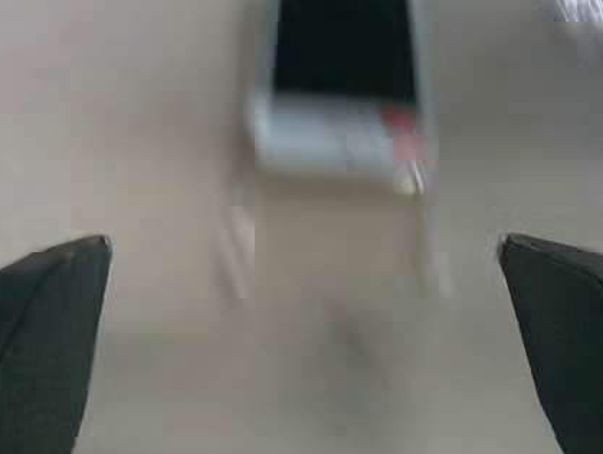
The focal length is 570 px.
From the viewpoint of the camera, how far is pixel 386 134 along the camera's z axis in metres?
0.178

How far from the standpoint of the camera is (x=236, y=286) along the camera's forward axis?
0.485 feet

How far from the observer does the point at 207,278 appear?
0.487 feet

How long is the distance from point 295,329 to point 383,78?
0.093m

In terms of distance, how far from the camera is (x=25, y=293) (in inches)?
2.68

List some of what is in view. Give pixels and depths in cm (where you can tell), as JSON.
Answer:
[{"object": "case", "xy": [242, 238], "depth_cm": 15.7}, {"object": "phone", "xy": [343, 49]}]

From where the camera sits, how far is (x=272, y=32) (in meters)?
0.200

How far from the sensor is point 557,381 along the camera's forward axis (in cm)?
8.5

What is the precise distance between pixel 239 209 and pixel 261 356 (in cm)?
4.6

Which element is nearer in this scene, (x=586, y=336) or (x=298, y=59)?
(x=586, y=336)

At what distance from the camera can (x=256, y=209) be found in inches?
6.38

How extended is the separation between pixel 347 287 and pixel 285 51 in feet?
0.294

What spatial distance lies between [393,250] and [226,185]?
5.1 centimetres

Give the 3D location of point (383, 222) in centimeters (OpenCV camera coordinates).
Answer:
(2.3, -0.1, 16.2)

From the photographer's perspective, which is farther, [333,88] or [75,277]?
[333,88]

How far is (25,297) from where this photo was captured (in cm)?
6.7

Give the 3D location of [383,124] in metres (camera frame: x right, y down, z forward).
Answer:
(0.025, -0.032, 0.180)

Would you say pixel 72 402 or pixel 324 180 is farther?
pixel 324 180
